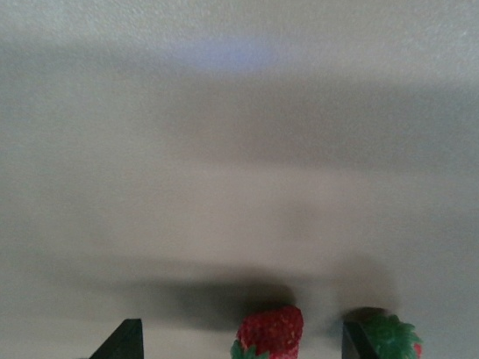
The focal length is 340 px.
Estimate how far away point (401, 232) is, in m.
0.156
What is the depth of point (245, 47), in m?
0.124
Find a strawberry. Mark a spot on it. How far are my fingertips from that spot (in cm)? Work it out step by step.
Where the fingertips would meet: at (245, 328), depth ~ 16.4 cm
Strawberry: at (264, 350), depth ~ 15.0 cm
Forward = object depth - fingertip depth = 15.0 - 16.4 = -1.4 cm
Right of the fingertips ~ 0.9 cm
Down from the fingertips ~ 0.5 cm
Distance = sqrt(forward**2 + right**2 + down**2) = sqrt((-1.4)**2 + 0.9**2 + 0.5**2) = 1.7 cm
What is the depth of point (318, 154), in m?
0.141
